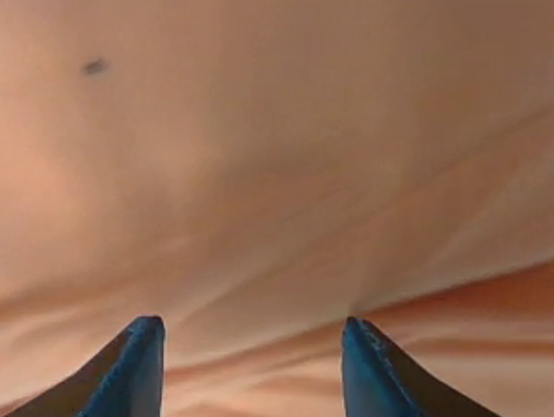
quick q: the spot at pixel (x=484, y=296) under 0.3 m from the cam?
Yes.
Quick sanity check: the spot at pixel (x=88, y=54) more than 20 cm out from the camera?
No.
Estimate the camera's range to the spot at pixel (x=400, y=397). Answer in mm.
98 mm.
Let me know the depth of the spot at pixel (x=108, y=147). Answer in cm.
15.9 cm.
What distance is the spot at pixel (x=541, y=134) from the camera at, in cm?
14.6 cm.
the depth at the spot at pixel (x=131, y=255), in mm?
176 mm.
